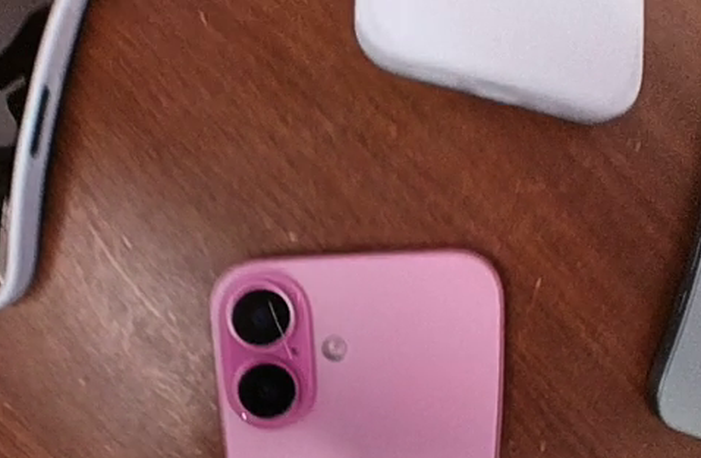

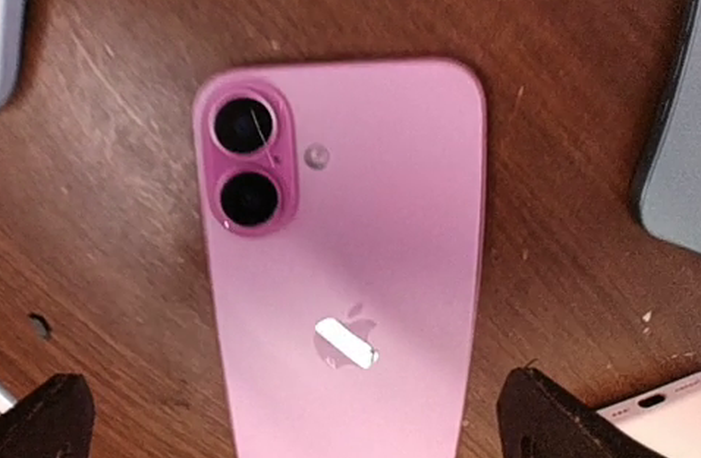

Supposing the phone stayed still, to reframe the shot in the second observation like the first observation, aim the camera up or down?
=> up
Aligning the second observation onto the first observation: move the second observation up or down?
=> down
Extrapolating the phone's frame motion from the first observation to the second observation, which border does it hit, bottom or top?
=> top
